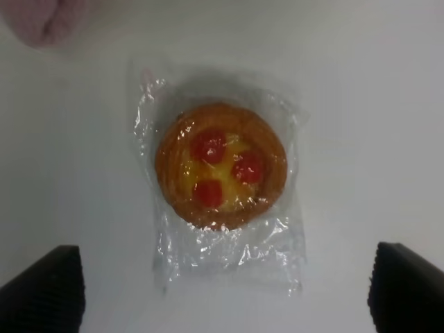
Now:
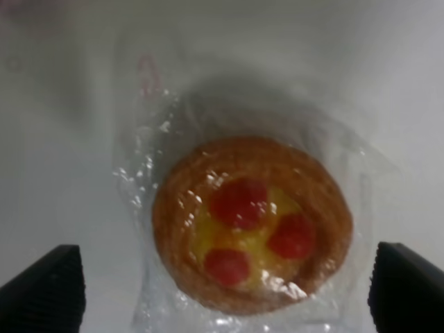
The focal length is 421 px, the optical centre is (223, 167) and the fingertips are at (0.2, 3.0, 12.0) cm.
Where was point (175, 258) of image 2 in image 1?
[172, 190]
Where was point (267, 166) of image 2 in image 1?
[223, 118]
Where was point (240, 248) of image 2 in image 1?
[214, 178]
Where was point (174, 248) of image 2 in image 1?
[170, 182]
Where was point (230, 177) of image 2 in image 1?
[200, 128]
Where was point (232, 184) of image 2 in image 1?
[202, 132]
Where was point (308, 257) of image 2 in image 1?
[260, 180]
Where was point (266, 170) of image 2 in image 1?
[223, 121]
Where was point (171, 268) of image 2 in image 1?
[170, 200]
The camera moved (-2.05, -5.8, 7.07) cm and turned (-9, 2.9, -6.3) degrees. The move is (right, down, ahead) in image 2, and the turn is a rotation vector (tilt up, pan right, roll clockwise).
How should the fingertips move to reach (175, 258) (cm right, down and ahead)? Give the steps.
Match in image 1: (172, 190)
Lens distortion: small
Without the rotation = (172, 190) rotated by (9, -2.9, 6.3) degrees = (151, 117)
Disparity in y = 117 - 258 = -141 px
Pixels from centre = 117 - 167 = -50 px
Depth = (focal length · move down - pixels from centre · move ahead) / disparity = (421 · (-5.8) - (-50) · 7.07) / (-141) = (-2441.8 - (-353.5)) / (-141) = -2088.3 / (-141) = 14.8 cm
Right of the camera = (x - centre x) · depth / focal length = (175 - 223) · 14.8 / 421 = -1.7 cm
Down from the camera = (y - centre y) · depth / focal length = (258 - 167) · 14.8 / 421 = 3.2 cm
From the fingertips = (right, down, depth) - fingertips = (-1.7, 3.2, 14.8) - (0.2, 3.0, 12.0) = (-1.9, 0.2, 2.8) cm
Would the fingertips close on that exact spot? no
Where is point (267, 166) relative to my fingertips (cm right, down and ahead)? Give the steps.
Match in image 1: (223, 118)
Lens distortion: small
Without the rotation = (223, 118) rotated by (9, -2.9, 6.3) degrees = (211, 48)
Disparity in y = 48 - 166 = -118 px
Pixels from centre = 48 - 167 = -119 px
Depth = (focal length · move down - pixels from centre · move ahead) / disparity = (421 · (-5.8) - (-119) · 7.07) / (-118) = (-2441.8 - (-841.33)) / (-118) = -1600.47 / (-118) = 13.6 cm
Right of the camera = (x - centre x) · depth / focal length = (267 - 223) · 13.6 / 421 = 1.4 cm
Down from the camera = (y - centre y) · depth / focal length = (166 - 167) · 13.6 / 421 = 0.0 cm
From the fingertips = (right, down, depth) - fingertips = (1.4, 0.0, 13.6) - (0.2, 3.0, 12.0) = (1.2, -3.0, 1.6) cm
Would the fingertips close on that exact spot? no
